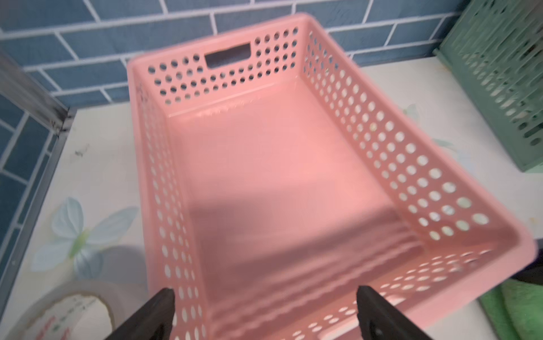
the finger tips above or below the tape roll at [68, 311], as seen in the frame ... Above
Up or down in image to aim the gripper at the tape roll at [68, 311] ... Down
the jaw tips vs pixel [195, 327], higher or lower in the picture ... Higher
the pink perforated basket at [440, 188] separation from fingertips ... 17.3 centimetres
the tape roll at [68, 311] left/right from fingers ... Left by 18.2 centimetres
